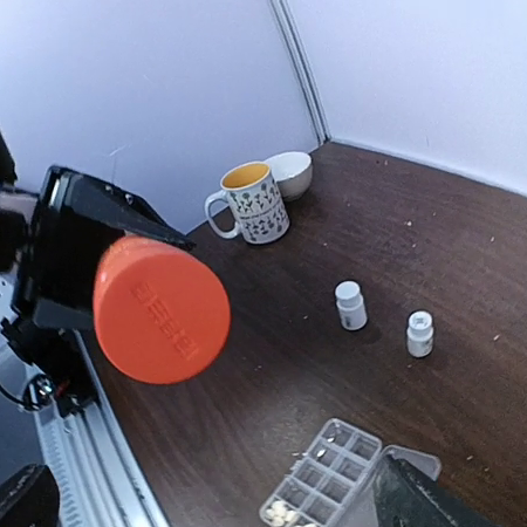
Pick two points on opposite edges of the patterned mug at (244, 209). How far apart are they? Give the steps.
Actual size ≈ 13.3 cm
Endpoints: (232, 171), (256, 244)
Apparent size = √((256 - 232)² + (244 - 171)²) = 77 px
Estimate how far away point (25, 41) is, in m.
0.561
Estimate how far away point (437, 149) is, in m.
0.652
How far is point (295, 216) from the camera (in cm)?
70.9
